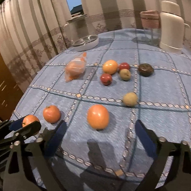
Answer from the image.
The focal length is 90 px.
depth at the yellow-orange fruit at [110, 67]: 22 centimetres.
nearest pick (the dark round fruit at [145, 69], the orange fruit at [98, 117]): The orange fruit.
the lone greenish-yellow fruit at [129, 99] distance from lens: 15 centimetres.
measured distance the lone greenish-yellow fruit at [129, 99] to the orange fruit at [98, 117]: 6 centimetres.
depth to point [138, 24]: 37 centimetres.
sensor-to-point [118, 107] distance: 17 centimetres.
depth reading for point [63, 126]: 11 centimetres.
